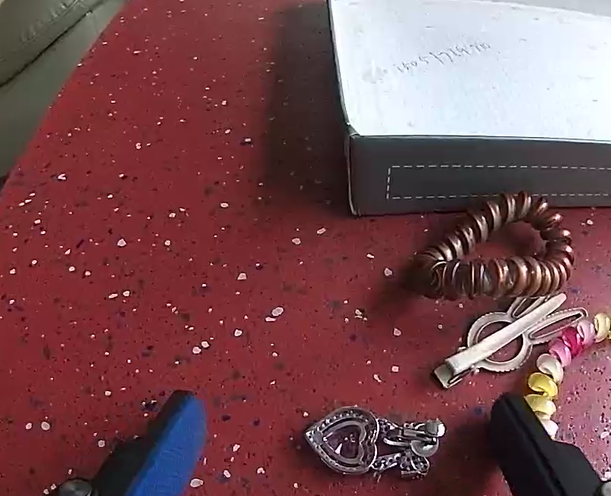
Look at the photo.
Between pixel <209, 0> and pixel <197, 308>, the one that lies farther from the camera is pixel <209, 0>.
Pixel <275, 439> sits 12.1 centimeters from the camera.
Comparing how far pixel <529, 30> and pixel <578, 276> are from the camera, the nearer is pixel <578, 276>.
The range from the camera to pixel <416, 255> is 15.3 centimeters.
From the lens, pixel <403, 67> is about 22.1 centimeters away.
